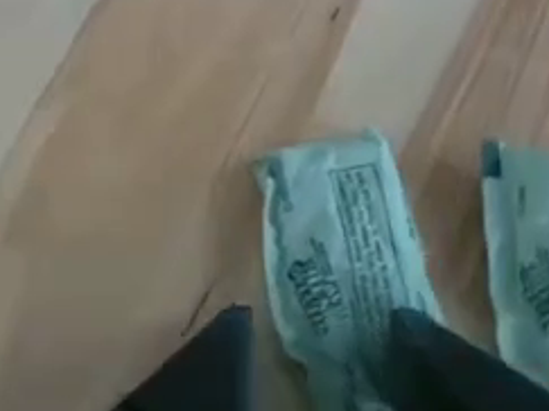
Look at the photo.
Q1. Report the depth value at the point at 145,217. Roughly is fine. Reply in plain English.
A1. Seen from the camera, the point at 145,217 lies at a depth of 0.11 m.

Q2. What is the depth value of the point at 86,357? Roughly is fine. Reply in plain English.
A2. The camera depth at the point at 86,357 is 0.10 m.

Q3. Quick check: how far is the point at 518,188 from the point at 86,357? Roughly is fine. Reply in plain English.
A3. The real-world distance between the point at 518,188 and the point at 86,357 is approximately 0.06 m.

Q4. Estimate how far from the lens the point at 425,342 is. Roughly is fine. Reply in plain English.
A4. The point at 425,342 is at a depth of 0.09 m.

